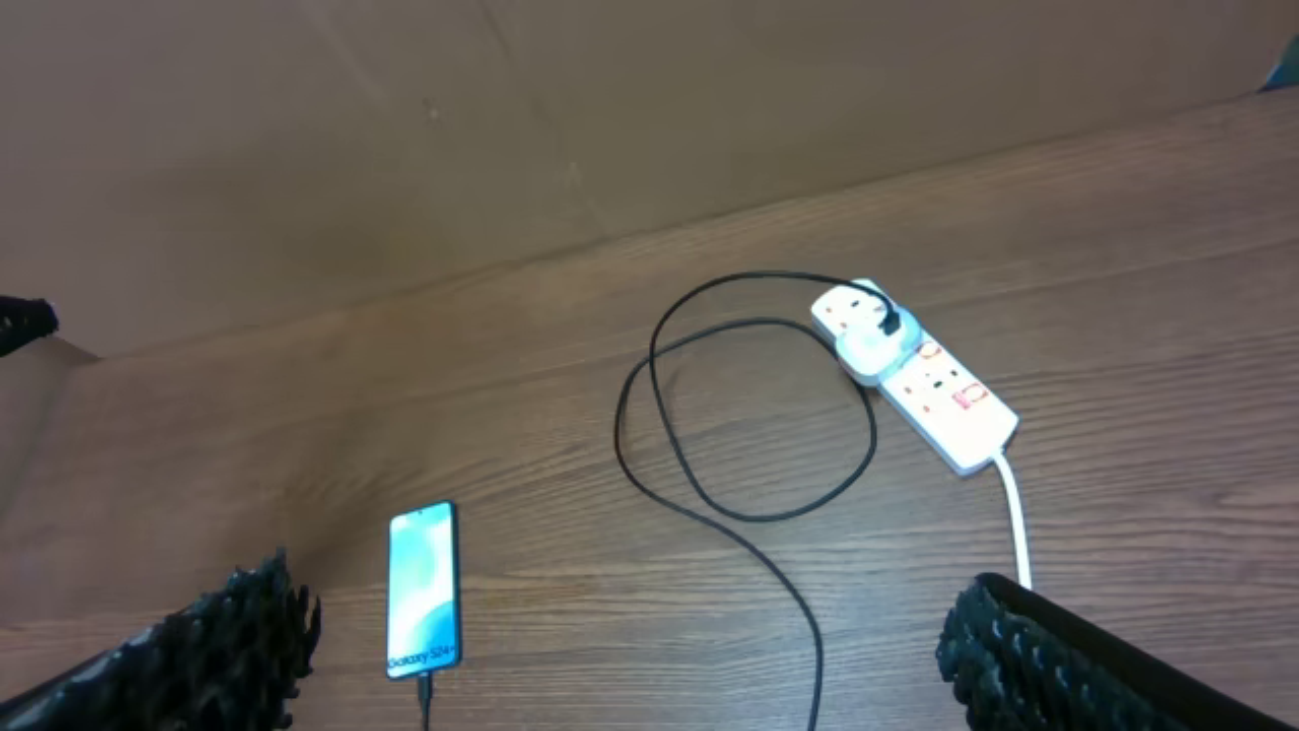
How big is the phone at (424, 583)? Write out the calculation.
Physical size ≈ 15.4 cm
Edge pixels: (424, 508), (424, 671)
Apparent size = 671 - 508 = 163 px
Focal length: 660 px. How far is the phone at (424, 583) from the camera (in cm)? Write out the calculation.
Depth = focal length × physical size / apparent size = 660 × 15.4 / 163 = 62.4 cm
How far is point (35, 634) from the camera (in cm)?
76.6
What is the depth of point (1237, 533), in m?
0.474
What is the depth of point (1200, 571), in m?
0.470
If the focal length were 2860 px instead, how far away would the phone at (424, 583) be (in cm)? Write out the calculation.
Depth = focal length × physical size / apparent size = 2860 × 15.4 / 163 = 270.2 cm
